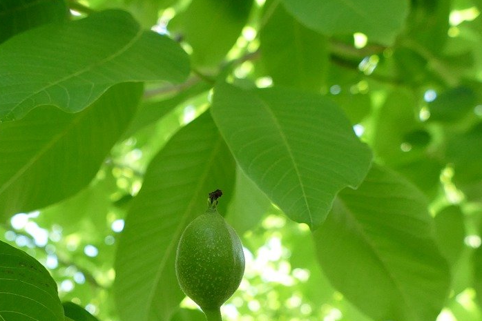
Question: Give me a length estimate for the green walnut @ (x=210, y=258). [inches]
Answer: 1.5 inches

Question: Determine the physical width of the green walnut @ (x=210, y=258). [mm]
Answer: 22 millimetres

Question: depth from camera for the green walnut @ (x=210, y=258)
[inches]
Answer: 12.0 inches

